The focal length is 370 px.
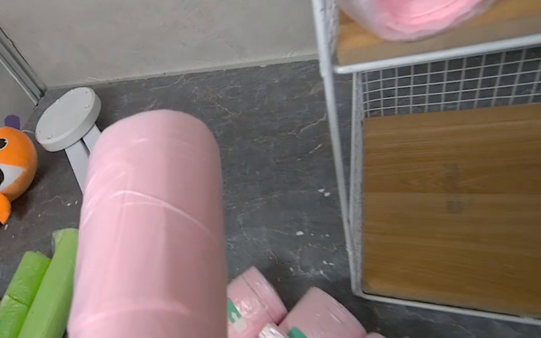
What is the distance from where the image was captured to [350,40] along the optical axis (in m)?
0.18

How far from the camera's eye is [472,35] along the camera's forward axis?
6.60 inches

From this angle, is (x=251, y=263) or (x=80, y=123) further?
(x=80, y=123)

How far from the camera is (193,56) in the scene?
2.059ft

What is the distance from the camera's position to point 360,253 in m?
0.37

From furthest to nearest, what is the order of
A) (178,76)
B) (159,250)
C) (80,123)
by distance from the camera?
(178,76) → (80,123) → (159,250)

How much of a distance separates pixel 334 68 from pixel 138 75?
0.60 metres

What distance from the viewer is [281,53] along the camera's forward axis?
0.60 metres

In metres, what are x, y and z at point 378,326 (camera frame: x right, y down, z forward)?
(0.082, 0.121, 0.348)

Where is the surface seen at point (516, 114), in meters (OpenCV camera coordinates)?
(0.215, -0.049, 0.429)

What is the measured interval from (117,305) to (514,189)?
0.38m

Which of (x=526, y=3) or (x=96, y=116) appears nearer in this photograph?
(x=526, y=3)

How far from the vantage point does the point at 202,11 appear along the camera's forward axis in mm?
558

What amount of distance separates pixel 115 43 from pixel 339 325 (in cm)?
57.7

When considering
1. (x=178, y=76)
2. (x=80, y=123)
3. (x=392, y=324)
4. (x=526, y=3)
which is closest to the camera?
(x=526, y=3)

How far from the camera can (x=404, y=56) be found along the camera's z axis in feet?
0.56

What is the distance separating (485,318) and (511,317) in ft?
0.05

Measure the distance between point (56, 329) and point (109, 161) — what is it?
0.36 m

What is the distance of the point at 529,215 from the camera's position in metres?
0.37

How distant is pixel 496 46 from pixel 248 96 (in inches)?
15.95

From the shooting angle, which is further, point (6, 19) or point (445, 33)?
point (6, 19)

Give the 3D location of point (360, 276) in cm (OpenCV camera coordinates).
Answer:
(7.1, 8.7, 36.2)

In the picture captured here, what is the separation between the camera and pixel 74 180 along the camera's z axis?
533 mm
